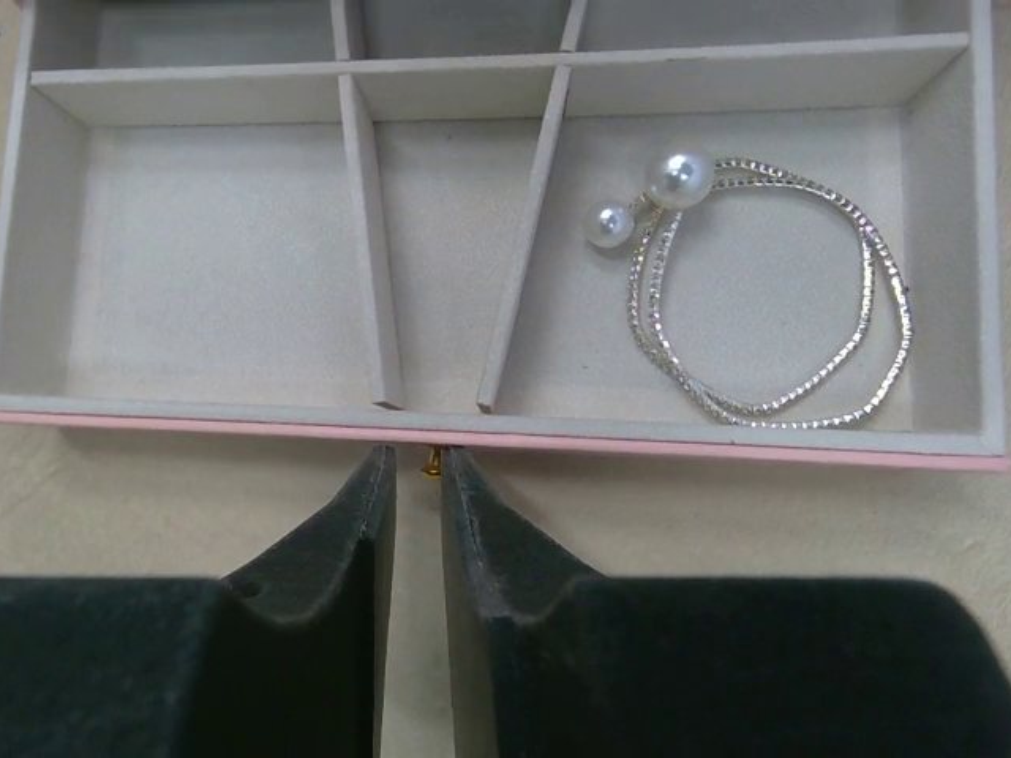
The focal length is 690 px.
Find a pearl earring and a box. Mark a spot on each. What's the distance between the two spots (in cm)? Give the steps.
Pearl earring: pixel (683, 174), depth ≈ 15.8 cm
Box: pixel (296, 264), depth ≈ 18.1 cm
Offset in the image plane ≈ 9.5 cm
Depth offset = 18.1 - 15.8 = 2.3 cm
Total distance = sqrt(offset in the image plane^2 + depth offset^2) = sqrt(9.5^2 + 2.3^2) = 9.8 cm
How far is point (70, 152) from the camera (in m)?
0.19
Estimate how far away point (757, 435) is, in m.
0.14
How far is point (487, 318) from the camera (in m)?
0.17
